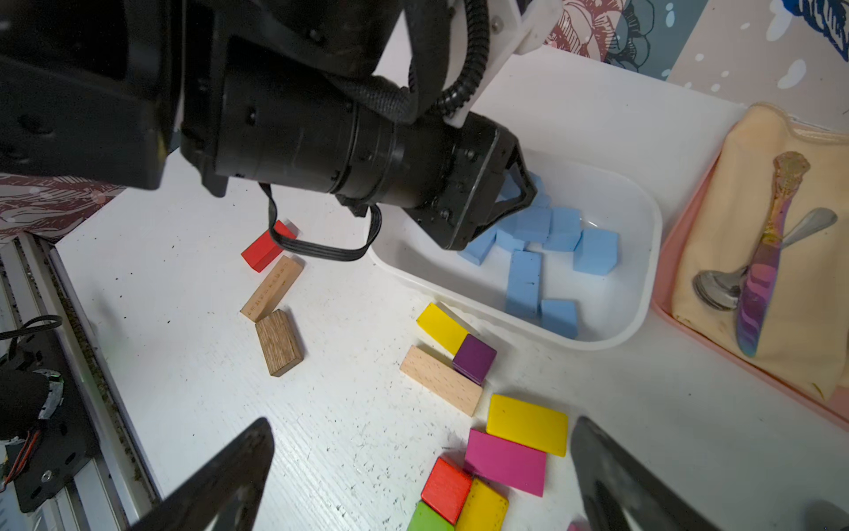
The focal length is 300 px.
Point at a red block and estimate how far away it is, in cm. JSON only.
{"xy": [449, 482], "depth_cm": 22.2}
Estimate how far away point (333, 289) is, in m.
0.341
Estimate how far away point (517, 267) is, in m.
0.300
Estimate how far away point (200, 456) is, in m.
0.289
